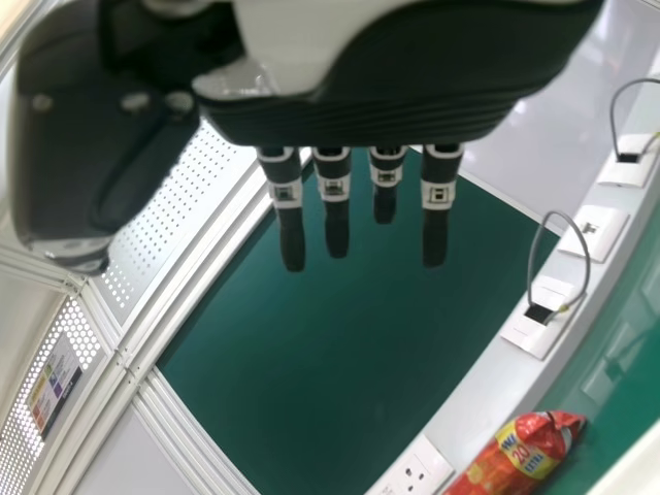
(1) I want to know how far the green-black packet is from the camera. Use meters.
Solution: Not in this picture
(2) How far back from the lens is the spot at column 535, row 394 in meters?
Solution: 0.345
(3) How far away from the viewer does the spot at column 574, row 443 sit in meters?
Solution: 0.203
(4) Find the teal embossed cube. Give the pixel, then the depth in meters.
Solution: Not visible
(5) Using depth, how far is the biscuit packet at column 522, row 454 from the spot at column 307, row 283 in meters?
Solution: 0.454
